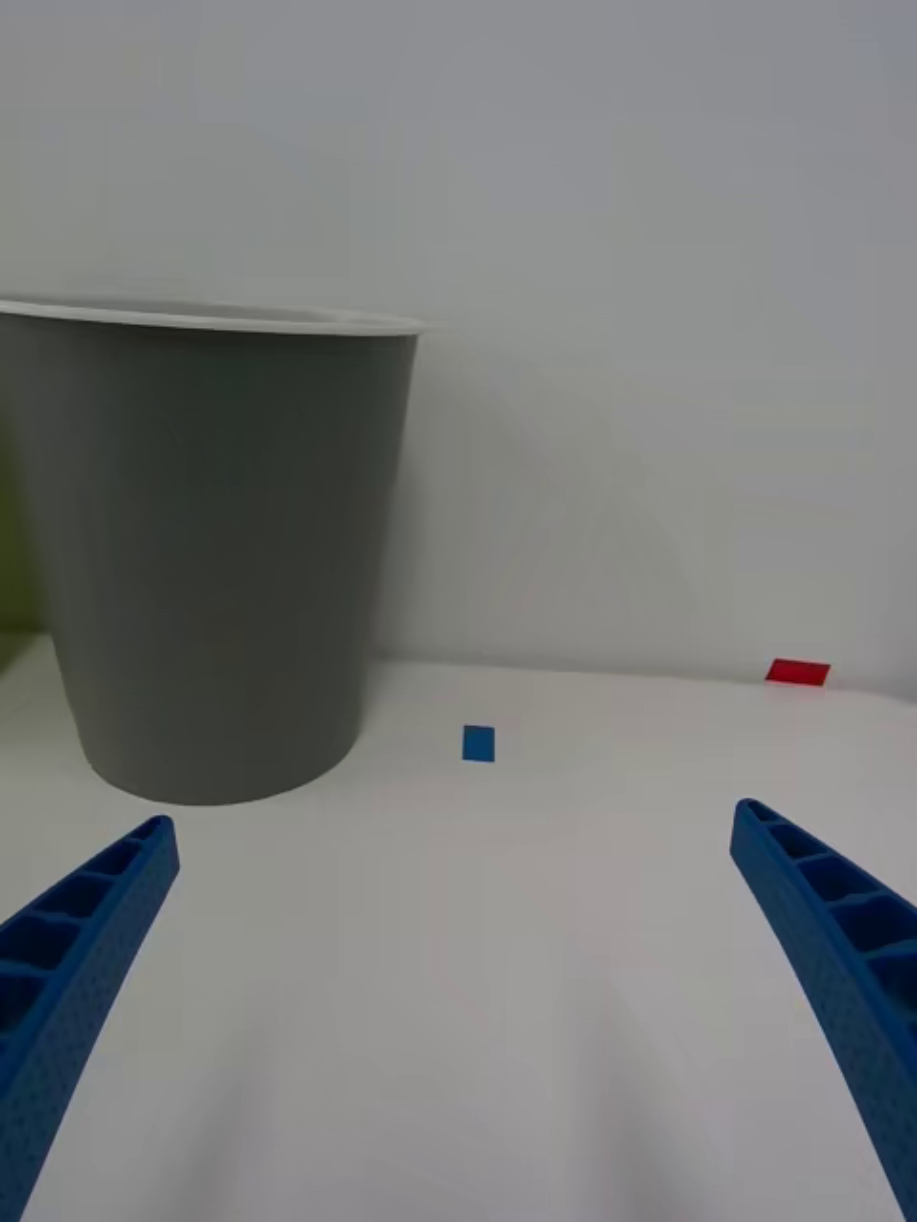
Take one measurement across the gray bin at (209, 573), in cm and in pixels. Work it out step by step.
Physical span ≈ 15.9 cm
Edges: (34, 549), (382, 563)
Span in the image = sqrt((382 - 34)^2 + (563 - 549)^2) = 348 px
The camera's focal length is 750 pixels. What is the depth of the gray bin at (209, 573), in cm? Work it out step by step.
Distance from the camera = focal length * physical span / span in the image = 750 * 15.9 / 348 = 34.3 cm
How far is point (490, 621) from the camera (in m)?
0.54
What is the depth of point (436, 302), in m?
0.44
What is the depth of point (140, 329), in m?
0.26
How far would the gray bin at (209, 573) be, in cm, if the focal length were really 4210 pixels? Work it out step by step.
Distance from the camera = focal length * physical span / span in the image = 4210 * 15.9 / 348 = 192.4 cm
